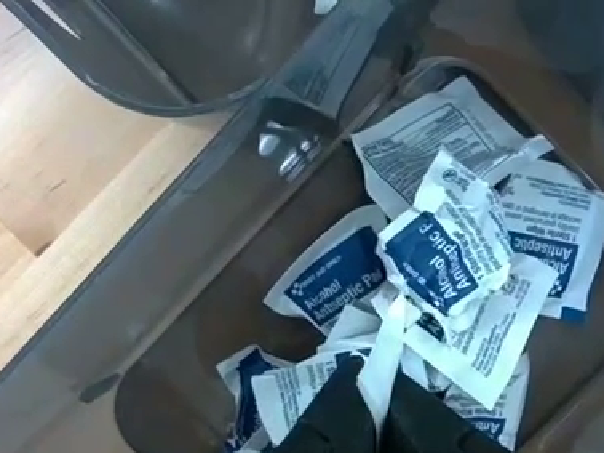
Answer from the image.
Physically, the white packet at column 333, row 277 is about 4.2 centimeters in length.
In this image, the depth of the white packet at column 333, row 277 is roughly 17.1 centimeters.
